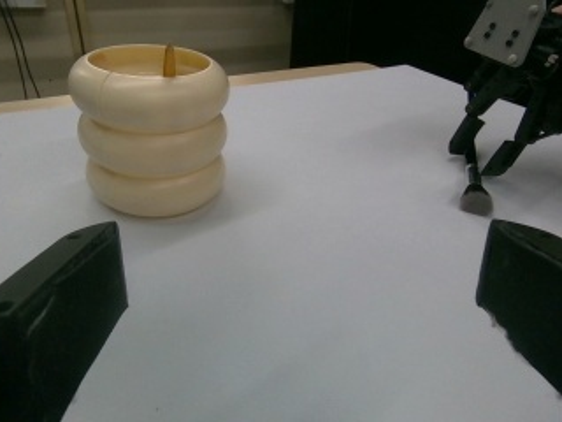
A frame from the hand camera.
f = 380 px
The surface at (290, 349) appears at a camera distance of 7.7 in.
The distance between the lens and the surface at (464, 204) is 12.8 in.
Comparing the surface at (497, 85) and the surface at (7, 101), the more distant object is the surface at (7, 101).
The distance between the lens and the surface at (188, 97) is 8.8 in.
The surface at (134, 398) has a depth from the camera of 6.5 in.
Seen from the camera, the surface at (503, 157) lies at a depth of 14.1 in.
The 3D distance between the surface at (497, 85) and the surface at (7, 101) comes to 57.3 in.
